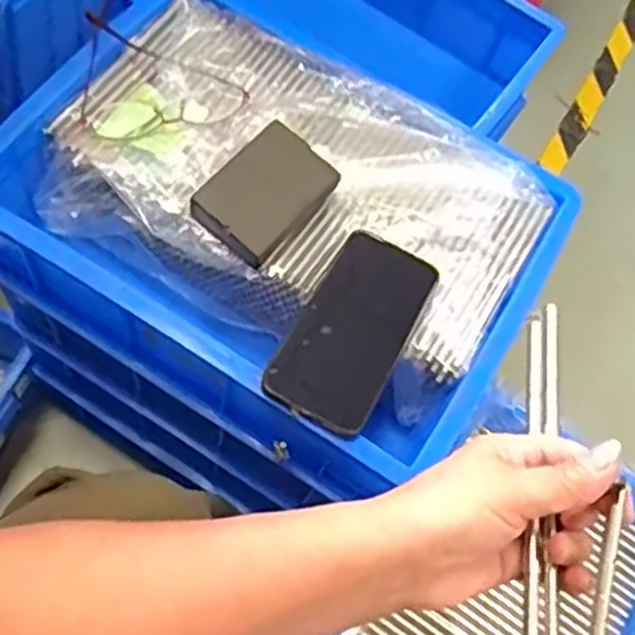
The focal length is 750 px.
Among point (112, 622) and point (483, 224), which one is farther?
point (483, 224)

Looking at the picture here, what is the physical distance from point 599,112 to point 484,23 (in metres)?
0.417

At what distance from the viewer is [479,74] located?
3.093 ft

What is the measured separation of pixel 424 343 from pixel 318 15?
574mm

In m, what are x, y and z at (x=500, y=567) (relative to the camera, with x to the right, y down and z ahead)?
(0.094, 0.128, 0.380)

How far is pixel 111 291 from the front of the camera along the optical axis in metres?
0.545

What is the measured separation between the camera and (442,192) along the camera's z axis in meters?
0.620

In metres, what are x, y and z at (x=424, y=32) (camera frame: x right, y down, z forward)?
(0.130, -0.345, 0.944)

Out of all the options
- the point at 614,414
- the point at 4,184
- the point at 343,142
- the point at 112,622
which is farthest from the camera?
the point at 614,414

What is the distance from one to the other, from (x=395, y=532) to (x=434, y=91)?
74.6 cm

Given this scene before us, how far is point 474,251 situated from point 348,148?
13.6 cm

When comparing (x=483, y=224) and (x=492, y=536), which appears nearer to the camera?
(x=492, y=536)

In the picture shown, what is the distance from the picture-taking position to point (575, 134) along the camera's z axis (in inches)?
48.15

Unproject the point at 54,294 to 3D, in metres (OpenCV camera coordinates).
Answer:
(-0.221, -0.019, 0.621)

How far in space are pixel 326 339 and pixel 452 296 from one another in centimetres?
11.4

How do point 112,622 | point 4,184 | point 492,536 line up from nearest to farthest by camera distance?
point 112,622 → point 492,536 → point 4,184

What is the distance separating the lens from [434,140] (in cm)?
61.3

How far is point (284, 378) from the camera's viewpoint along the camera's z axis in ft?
1.672

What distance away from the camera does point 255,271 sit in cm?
57.4

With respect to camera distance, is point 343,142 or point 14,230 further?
point 343,142

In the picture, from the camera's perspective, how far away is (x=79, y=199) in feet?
1.955

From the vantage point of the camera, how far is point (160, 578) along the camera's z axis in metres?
0.323

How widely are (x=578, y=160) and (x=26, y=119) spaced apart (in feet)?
2.898
